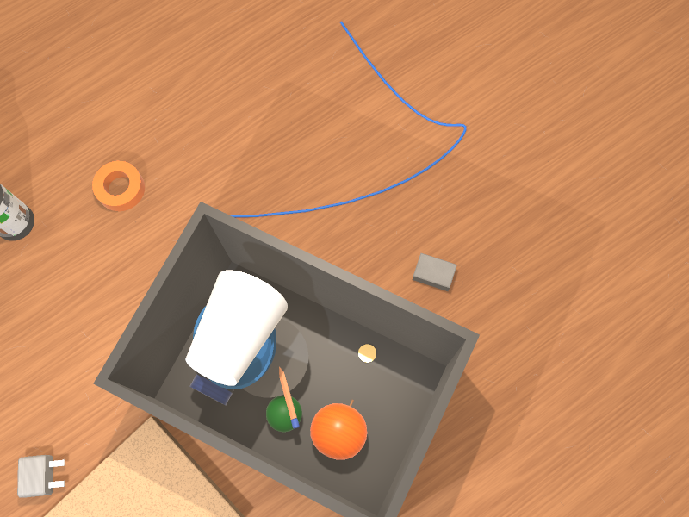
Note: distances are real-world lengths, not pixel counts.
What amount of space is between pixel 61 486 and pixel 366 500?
332mm

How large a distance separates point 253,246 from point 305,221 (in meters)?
0.16

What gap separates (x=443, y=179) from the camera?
92.8 cm

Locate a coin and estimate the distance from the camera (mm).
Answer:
(367, 353), 863 mm

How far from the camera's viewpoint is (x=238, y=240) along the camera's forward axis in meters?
0.78

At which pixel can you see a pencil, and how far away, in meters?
[288,399], 0.809 meters

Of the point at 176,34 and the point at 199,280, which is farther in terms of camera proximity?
the point at 176,34

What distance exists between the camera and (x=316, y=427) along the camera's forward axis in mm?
793

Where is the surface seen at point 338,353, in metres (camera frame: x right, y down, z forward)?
(-0.006, 0.109, 0.866)

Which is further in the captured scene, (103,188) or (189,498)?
(103,188)

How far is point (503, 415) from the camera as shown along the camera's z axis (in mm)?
846

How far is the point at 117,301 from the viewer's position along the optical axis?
2.926 ft

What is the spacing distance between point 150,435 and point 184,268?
19.9cm

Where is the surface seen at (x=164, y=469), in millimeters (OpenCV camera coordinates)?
(-193, 226, 809)

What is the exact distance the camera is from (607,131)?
943 mm

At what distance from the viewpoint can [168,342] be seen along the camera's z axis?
2.667 feet

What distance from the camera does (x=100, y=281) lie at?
35.41 inches

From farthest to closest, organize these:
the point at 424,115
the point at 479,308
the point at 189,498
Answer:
the point at 424,115 > the point at 479,308 > the point at 189,498

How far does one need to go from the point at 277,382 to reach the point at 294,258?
6.41 inches
